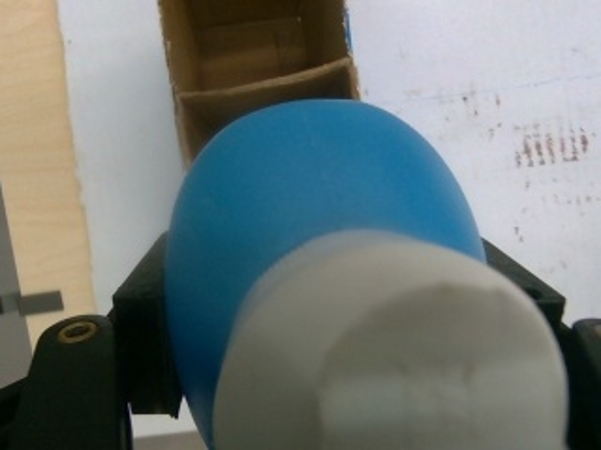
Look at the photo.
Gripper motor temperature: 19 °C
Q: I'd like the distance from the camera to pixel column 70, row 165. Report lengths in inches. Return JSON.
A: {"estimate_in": 14.9}
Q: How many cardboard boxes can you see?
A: One
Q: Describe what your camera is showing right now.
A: A blue object with a whitish, rounded end is held between black gripper fingers, above a white surface with an open cardboard box on it.
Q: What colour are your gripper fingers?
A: Black
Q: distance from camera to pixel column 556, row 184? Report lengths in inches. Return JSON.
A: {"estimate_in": 15.9}
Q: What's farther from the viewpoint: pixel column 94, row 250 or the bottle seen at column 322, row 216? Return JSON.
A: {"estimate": "pixel column 94, row 250"}
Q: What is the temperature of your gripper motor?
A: My gripper motor is at 19 °C.
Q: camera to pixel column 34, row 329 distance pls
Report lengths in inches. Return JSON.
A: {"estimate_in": 15.3}
